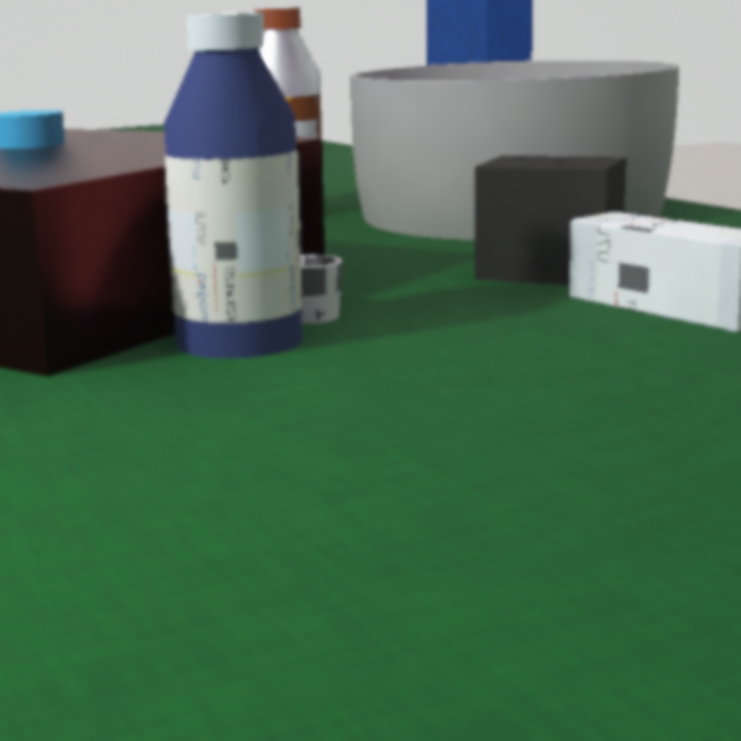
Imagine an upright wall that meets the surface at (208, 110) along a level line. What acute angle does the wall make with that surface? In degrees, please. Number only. 27
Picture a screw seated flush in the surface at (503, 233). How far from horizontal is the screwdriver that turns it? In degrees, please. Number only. 0
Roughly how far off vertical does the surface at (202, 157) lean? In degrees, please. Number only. 1
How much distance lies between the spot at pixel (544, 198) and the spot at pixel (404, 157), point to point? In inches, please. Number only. 6.1
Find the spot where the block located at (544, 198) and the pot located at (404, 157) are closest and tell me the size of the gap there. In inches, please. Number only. 2.3
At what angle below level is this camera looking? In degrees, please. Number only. 16
